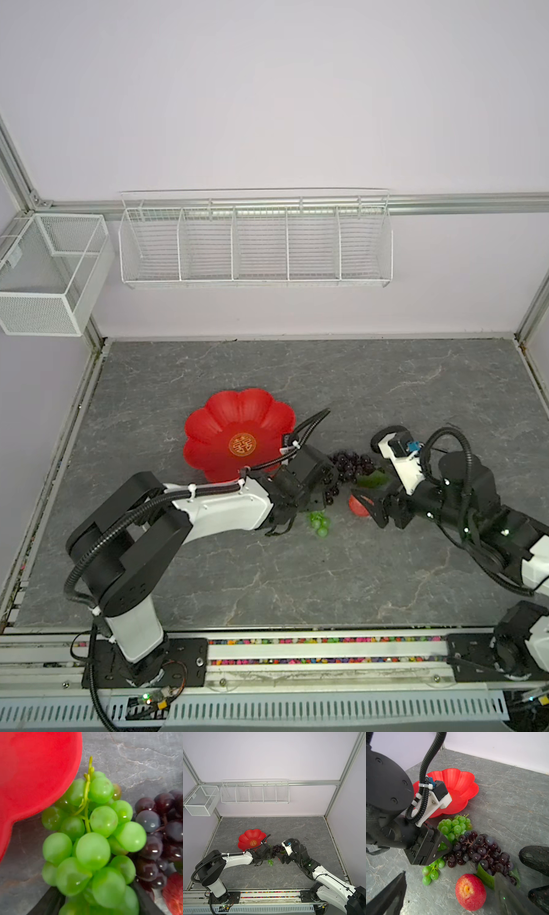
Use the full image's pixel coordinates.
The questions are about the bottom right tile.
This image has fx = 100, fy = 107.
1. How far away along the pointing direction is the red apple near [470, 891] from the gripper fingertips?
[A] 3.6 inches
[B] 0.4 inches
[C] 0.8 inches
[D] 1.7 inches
[D]
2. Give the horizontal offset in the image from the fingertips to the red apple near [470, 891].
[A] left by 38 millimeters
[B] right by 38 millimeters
[B]
